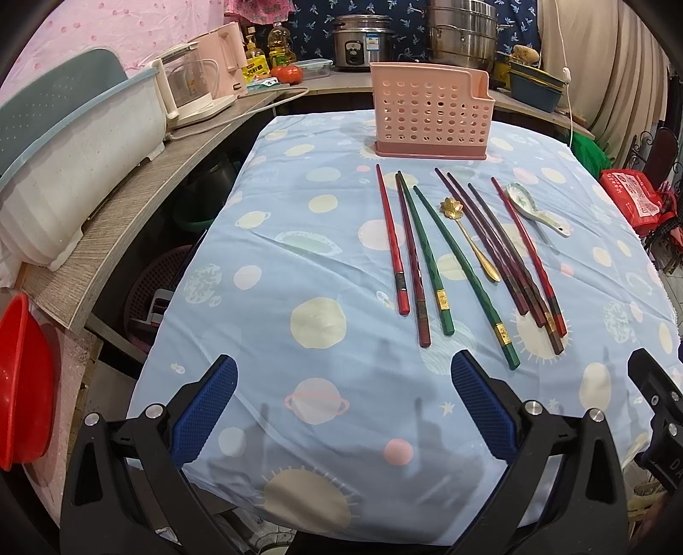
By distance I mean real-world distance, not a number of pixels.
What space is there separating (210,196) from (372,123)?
1.419 feet

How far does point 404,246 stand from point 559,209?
255 millimetres

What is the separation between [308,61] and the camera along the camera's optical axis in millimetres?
758

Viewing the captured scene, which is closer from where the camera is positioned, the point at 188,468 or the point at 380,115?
the point at 188,468

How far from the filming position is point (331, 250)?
0.255 metres

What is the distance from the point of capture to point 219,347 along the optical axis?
0.201m

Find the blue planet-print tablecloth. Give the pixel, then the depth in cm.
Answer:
[324,264], 24.5 cm

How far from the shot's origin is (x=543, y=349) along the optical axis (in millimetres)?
166

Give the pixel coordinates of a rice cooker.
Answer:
[362, 40]

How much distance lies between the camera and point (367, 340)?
0.195 m

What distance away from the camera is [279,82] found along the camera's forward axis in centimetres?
68.8

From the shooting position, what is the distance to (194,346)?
204mm

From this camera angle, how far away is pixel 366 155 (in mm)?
376

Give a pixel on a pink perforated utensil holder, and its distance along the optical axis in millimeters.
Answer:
[428, 114], 306 millimeters

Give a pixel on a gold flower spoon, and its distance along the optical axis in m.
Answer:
[486, 266], 0.221 m

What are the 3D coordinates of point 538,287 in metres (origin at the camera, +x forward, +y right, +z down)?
(0.202, 0.190, 0.011)

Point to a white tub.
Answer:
(72, 148)

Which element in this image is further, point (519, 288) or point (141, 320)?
point (141, 320)

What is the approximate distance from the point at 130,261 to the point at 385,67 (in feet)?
2.295

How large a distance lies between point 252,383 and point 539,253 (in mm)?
305

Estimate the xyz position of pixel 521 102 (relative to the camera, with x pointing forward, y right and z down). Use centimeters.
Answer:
(58.4, 60.6, -59.0)

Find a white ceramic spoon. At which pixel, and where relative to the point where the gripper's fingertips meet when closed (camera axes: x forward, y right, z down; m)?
[534,208], offset (0.134, 0.249, -0.123)

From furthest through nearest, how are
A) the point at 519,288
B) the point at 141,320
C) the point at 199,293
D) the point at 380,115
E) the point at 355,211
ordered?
the point at 141,320 > the point at 380,115 > the point at 355,211 > the point at 199,293 > the point at 519,288
